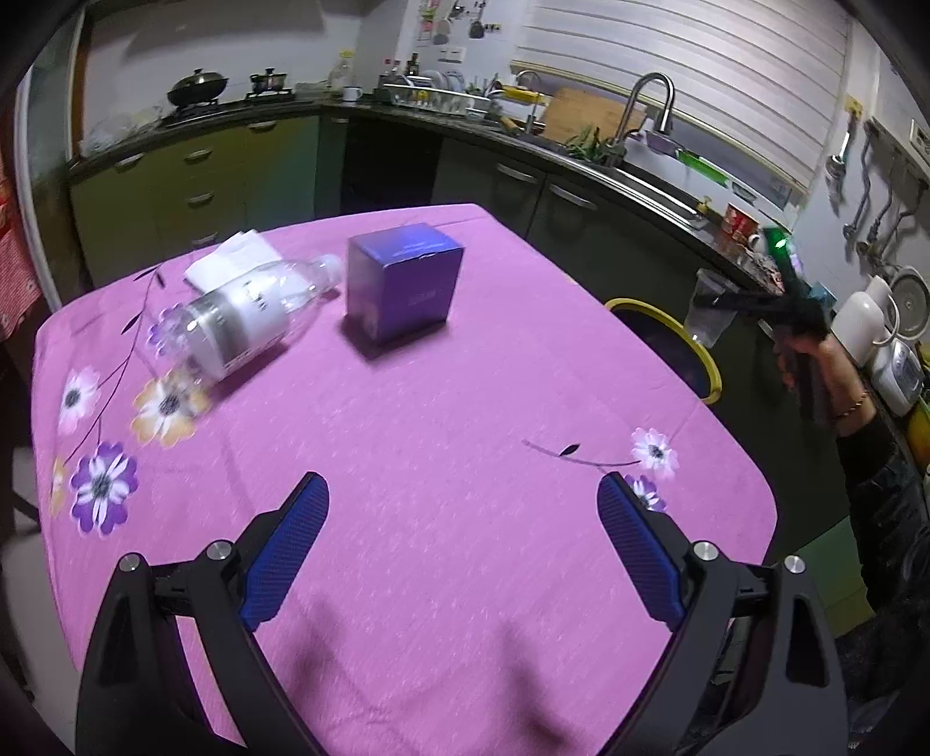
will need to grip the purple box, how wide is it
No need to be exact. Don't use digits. Nine centimetres.
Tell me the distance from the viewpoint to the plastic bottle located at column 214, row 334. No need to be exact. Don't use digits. Nineteen centimetres.
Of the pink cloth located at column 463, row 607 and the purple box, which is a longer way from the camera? The purple box.
